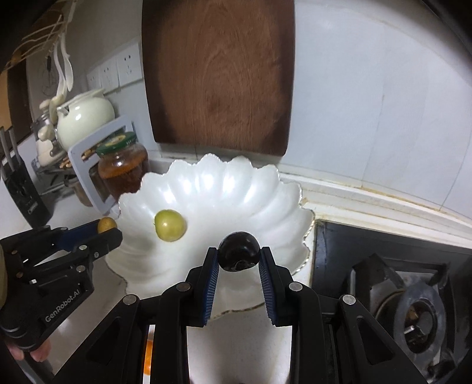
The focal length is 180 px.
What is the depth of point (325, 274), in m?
0.22
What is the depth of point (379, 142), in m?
0.23
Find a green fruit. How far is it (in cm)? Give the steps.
Position in the image: (171, 226)
Edge pixels: (167, 209), (173, 241)
Span in the image = √((173 - 167)² + (241 - 209)²) = 33 px
True span ≈ 4.7 cm
Distance = focal length · true span / span in the image = 180 · 4.7 / 33 = 25.6 cm
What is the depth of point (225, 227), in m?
0.29
